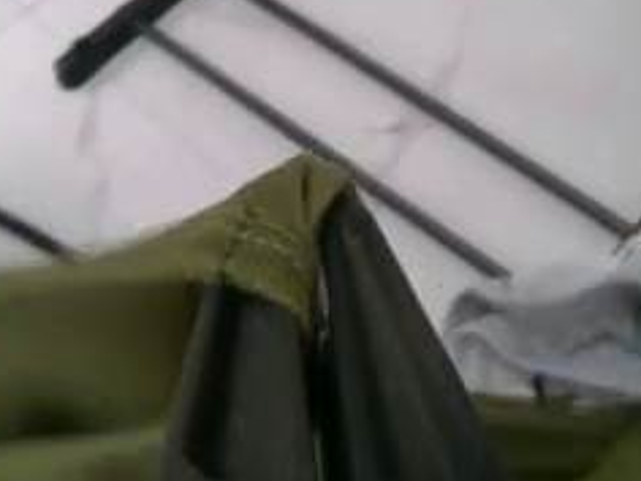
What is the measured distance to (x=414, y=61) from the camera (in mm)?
1208

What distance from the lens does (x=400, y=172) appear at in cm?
112.8

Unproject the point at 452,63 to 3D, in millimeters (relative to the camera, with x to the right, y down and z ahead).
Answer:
(170, -237, 1205)

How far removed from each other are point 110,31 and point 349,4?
0.339m

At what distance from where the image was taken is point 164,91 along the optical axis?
119.0 cm

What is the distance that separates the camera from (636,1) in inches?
49.31

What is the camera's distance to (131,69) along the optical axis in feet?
3.966

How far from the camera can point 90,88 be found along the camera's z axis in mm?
1194

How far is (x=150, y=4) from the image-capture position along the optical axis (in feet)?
4.002

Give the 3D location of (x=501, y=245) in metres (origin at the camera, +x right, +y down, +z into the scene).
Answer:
(0.209, 0.006, 1.082)

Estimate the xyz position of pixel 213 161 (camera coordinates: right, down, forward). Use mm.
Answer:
(-144, -103, 1138)

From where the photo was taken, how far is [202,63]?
120.1 centimetres

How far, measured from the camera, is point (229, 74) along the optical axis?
1203mm
